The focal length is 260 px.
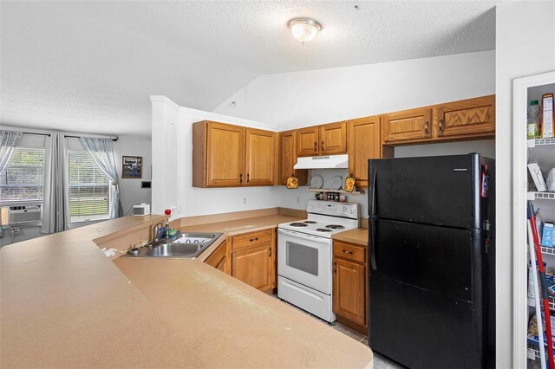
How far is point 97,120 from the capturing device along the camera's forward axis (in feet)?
15.7

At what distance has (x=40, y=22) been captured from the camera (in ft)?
7.48

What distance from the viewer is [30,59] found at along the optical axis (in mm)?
2742

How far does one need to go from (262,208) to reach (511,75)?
2976 mm

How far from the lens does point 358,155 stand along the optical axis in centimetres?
278

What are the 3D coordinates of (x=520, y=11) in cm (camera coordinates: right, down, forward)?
(148, -105, 160)

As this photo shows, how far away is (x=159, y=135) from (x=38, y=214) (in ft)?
14.4

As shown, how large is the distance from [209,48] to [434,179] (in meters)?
2.54

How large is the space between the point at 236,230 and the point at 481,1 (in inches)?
103

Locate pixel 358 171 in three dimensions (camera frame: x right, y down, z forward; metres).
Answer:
(0.86, -0.14, 2.78)

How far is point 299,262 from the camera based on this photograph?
282 centimetres

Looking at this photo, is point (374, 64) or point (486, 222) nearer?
point (486, 222)

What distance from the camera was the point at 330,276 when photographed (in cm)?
254

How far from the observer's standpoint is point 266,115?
4031mm

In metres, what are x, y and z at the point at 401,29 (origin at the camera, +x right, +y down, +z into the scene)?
(0.98, -1.22, 2.06)

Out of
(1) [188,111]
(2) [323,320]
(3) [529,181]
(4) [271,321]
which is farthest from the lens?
(1) [188,111]

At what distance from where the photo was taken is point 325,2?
183 cm

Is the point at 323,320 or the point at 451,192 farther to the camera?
the point at 323,320

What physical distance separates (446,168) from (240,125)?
96.8 inches

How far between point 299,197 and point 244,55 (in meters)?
1.95

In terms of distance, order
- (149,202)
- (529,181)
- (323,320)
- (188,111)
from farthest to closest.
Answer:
(149,202) > (188,111) > (323,320) > (529,181)

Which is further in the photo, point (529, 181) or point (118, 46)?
point (118, 46)

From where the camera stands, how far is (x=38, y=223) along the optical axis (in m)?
5.15
